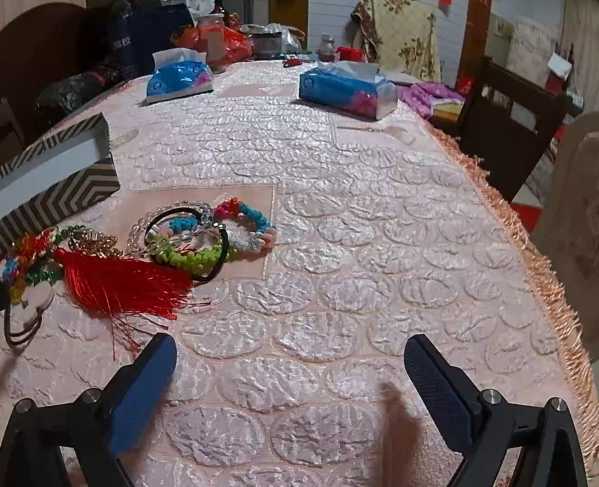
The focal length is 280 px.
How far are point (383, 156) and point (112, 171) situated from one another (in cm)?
26.7

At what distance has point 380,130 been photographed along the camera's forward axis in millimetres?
332

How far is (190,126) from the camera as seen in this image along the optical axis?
0.33 m

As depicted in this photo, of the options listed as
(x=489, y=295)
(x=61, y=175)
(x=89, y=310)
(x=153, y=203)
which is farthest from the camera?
(x=61, y=175)

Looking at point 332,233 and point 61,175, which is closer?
point 332,233

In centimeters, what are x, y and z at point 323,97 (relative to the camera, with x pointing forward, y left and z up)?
(37.9, -3.9, 22.1)

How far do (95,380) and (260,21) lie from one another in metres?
2.91

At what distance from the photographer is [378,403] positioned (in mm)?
108

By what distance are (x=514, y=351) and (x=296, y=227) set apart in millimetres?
168

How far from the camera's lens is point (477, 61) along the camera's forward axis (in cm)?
227.6

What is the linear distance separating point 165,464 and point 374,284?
0.477ft

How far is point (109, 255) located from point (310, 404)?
0.16 metres

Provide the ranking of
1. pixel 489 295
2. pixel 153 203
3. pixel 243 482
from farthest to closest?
pixel 153 203
pixel 489 295
pixel 243 482

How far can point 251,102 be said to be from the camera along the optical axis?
1.300 feet

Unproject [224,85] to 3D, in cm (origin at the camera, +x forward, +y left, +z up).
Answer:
(49.7, 15.1, 33.1)

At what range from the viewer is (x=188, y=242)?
0.17 m

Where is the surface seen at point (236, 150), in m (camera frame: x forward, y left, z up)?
(0.274, 0.065, 0.098)

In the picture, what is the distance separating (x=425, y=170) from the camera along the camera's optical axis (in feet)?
0.86

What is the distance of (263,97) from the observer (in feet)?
1.38

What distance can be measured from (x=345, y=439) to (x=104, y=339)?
0.13 meters

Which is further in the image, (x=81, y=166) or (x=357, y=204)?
(x=81, y=166)

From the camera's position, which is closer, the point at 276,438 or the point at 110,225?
the point at 276,438

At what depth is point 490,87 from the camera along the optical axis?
24.95 inches
